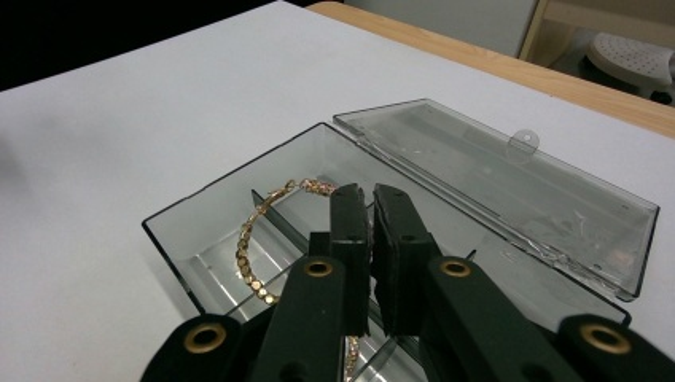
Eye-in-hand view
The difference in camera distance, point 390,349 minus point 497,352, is 11.3 cm.
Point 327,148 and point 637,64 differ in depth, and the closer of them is point 327,148.
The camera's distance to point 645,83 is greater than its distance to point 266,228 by 110.8 cm.
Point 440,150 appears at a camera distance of 26.6 cm.
